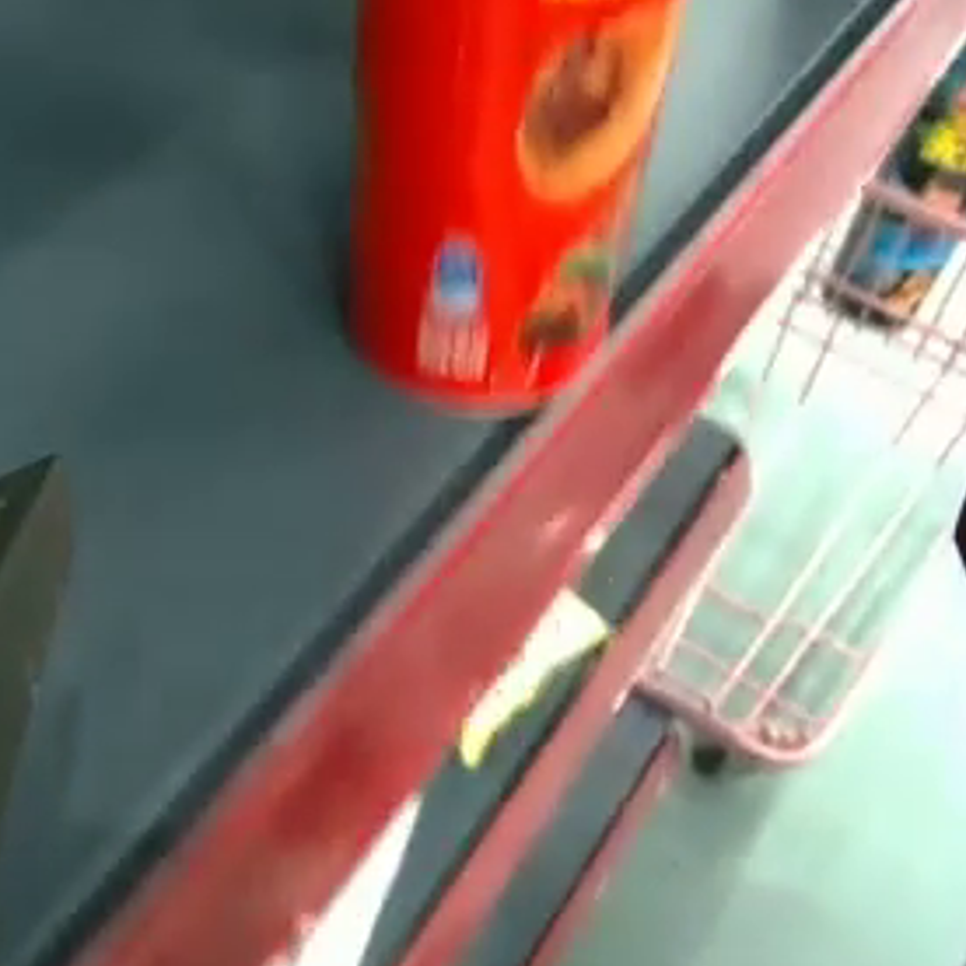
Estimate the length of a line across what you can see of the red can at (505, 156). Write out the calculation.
Real size: about 6.2 cm
Opposite edges: (358, 152), (642, 160)
Size in the image = sqrt((642 - 358)^2 + (160 - 152)^2) = 284 px
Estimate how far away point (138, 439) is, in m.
0.26
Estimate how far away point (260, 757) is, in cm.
22.2
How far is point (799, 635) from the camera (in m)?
1.31
